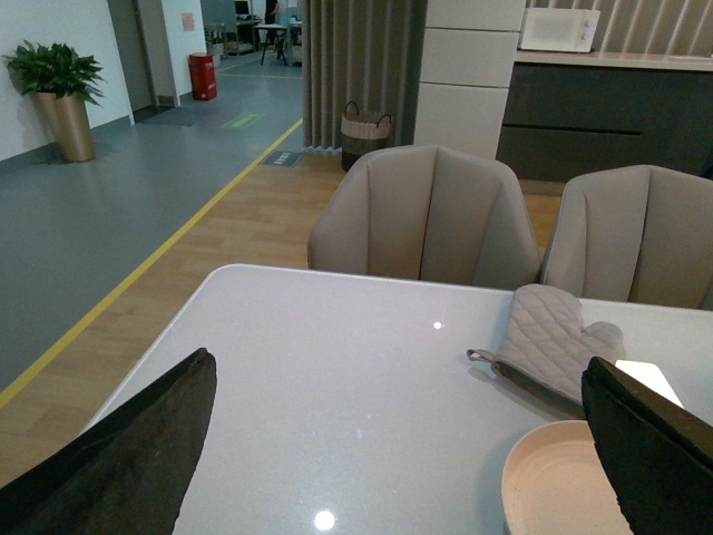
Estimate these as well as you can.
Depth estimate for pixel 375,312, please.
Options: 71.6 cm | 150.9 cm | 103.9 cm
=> 71.6 cm
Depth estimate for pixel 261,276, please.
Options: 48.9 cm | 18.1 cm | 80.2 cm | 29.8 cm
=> 80.2 cm
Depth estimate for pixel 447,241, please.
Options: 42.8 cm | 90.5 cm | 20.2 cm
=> 90.5 cm
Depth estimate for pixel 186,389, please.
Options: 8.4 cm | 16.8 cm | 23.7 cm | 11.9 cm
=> 8.4 cm
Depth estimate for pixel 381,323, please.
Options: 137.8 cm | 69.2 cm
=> 69.2 cm
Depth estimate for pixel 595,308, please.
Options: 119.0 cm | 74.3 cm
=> 74.3 cm
